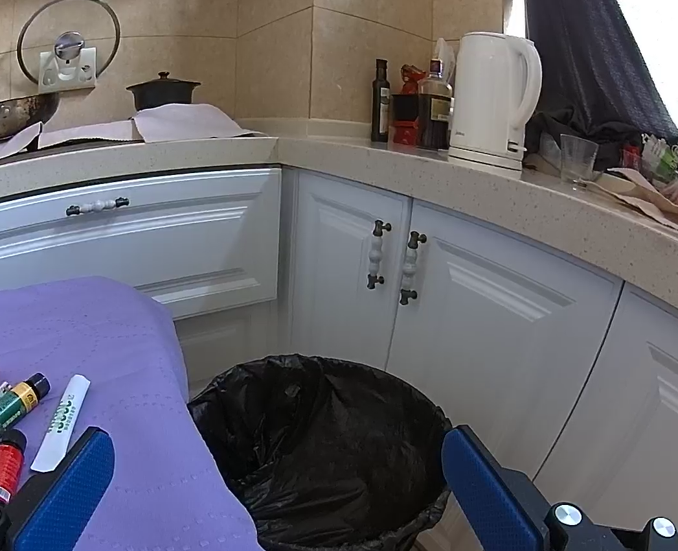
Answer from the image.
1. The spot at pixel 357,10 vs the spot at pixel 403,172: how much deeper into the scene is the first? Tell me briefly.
35.1 cm farther.
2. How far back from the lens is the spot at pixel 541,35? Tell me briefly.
I'd estimate 86.3 cm.
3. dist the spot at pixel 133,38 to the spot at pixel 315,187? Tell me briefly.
That's roughly 86.6 cm.
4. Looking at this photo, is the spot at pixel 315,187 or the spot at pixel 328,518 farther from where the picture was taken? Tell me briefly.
It would be the spot at pixel 315,187.
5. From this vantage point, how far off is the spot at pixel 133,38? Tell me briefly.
Its depth is about 100.1 cm.
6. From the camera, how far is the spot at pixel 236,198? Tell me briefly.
About 79.5 cm from the camera.
